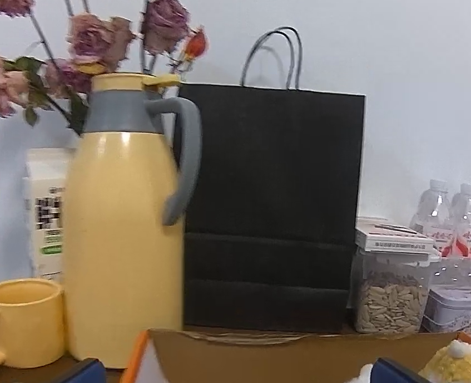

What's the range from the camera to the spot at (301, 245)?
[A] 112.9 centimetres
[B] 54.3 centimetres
B
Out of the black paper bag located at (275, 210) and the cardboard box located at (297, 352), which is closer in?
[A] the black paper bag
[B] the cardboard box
B
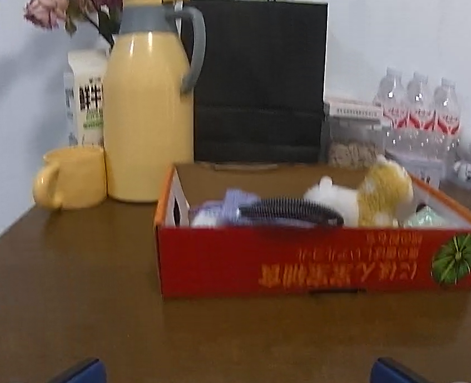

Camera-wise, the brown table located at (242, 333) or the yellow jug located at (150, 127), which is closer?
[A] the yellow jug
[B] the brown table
B
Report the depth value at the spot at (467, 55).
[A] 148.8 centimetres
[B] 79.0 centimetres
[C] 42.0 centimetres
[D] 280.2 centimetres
B
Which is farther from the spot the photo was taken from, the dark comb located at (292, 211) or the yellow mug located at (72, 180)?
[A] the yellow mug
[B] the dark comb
A
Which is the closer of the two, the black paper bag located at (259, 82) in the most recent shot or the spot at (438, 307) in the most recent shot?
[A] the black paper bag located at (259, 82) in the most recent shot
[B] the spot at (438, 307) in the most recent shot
B
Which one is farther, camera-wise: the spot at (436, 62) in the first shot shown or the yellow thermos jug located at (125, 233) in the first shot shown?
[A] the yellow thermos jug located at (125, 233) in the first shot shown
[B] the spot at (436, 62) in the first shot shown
B
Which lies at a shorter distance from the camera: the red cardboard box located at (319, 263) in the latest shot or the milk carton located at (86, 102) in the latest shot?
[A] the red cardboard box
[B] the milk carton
A
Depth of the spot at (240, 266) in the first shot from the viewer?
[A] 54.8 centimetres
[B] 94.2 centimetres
A
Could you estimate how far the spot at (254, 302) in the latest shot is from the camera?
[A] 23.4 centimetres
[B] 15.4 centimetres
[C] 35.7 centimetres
C
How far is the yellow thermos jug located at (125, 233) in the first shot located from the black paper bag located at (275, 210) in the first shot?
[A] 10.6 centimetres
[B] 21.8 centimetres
B
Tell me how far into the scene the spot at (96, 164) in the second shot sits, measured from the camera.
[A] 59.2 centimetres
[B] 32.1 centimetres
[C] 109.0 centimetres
A
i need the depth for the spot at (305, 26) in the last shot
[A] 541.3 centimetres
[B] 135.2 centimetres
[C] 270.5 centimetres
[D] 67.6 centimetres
D
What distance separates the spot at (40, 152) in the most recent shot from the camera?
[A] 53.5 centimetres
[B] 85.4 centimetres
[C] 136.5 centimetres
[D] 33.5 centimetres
B
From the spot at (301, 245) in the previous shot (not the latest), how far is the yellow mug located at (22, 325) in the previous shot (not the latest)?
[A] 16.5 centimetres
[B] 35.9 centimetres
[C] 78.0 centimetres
B
